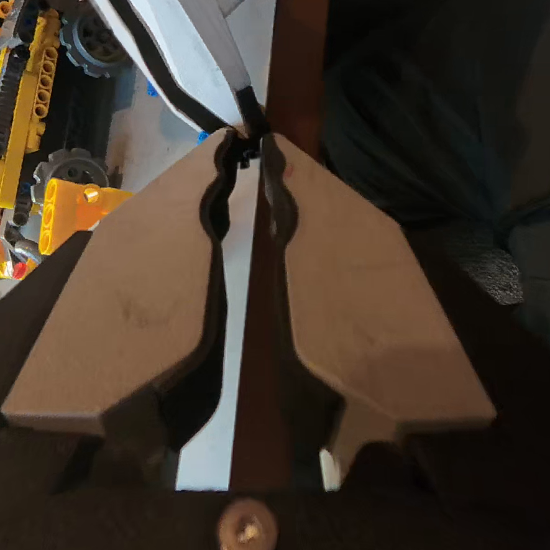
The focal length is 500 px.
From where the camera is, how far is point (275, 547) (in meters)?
0.055

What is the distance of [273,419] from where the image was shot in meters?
0.187

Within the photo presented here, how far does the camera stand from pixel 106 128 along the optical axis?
0.866ft

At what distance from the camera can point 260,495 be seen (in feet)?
0.193

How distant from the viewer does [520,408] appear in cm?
7.1

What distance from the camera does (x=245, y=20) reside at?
0.191 meters

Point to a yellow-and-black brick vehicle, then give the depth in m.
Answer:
[5,104], 0.230 m

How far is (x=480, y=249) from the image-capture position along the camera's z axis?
2.440 ft

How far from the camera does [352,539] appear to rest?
0.182 feet
